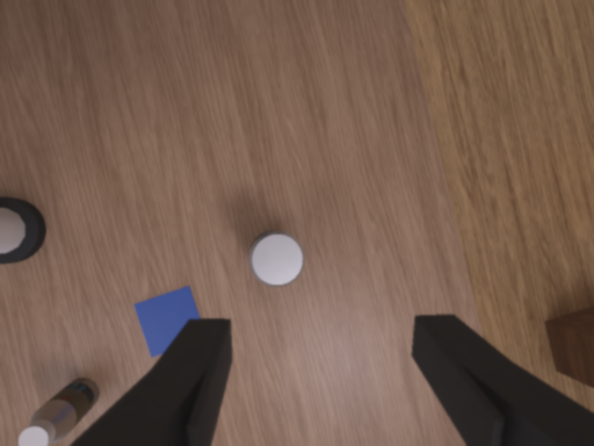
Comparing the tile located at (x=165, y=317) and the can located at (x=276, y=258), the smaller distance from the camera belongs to the can.
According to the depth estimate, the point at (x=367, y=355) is 515mm from the camera.
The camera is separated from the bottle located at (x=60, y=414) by 386mm.
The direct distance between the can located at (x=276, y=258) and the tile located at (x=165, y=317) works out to 215mm.
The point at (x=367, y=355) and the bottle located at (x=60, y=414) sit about 409mm from each other.
